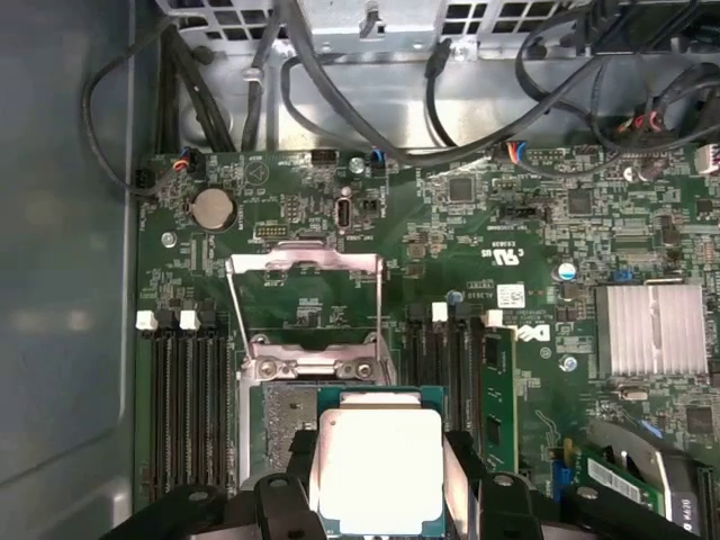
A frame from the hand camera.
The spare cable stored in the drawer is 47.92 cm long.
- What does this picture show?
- A gripper holds a processor over a green motherboard inside an open metal computer case, with black cables running along the top.
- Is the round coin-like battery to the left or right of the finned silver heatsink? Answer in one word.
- Left
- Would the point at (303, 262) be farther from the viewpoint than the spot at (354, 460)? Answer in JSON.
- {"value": true}
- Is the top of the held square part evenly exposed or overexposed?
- It is overexposed, appearing almost pure white.
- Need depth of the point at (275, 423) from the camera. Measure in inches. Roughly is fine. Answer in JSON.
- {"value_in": 8}
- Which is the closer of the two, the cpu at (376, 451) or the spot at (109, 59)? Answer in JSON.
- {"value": "cpu at (376, 451)"}
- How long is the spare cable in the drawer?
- The spare cable is 47.92 cm long.
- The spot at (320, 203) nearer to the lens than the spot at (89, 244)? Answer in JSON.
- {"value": false}
